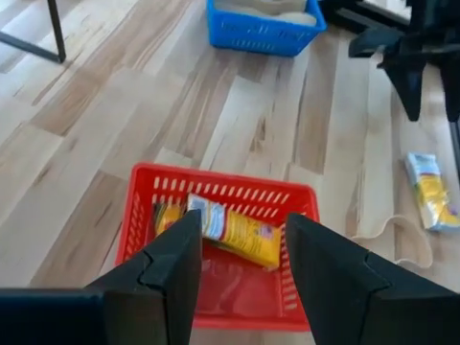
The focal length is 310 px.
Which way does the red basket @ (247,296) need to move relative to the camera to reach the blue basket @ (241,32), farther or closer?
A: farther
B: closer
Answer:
A
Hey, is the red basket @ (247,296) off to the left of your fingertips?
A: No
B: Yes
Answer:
A
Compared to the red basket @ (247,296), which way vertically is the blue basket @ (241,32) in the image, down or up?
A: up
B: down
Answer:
A
